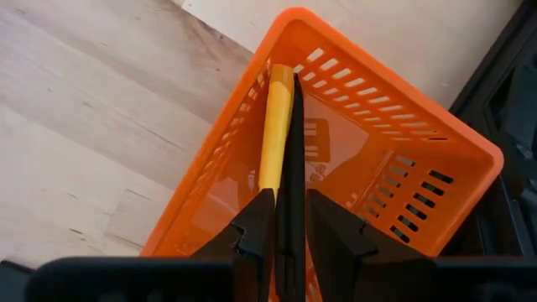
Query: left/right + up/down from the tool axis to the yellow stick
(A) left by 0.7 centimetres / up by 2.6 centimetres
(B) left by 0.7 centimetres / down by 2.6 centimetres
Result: (A)
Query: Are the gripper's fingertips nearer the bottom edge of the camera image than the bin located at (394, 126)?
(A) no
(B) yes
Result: (B)
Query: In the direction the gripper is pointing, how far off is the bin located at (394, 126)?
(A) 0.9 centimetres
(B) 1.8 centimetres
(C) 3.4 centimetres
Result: (C)
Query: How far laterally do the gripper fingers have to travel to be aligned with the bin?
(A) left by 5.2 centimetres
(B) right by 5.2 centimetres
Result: (B)
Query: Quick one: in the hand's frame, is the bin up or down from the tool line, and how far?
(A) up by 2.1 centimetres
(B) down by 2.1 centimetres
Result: (A)
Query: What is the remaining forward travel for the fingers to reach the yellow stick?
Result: 1.4 centimetres.
